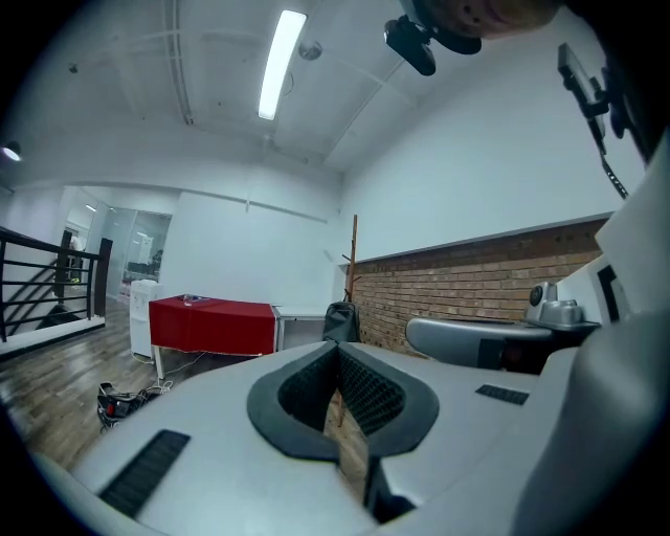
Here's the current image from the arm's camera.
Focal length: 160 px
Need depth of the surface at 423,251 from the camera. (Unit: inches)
About 50.4 in.
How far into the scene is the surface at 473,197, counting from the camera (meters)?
The camera is 0.793 m from the surface at 473,197.
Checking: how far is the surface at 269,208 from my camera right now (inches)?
Depth: 85.2 in.
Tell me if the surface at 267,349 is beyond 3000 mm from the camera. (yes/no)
No.
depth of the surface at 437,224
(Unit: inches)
About 41.2 in from the camera.
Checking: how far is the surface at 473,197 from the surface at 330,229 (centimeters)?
Approximately 204.4 cm.
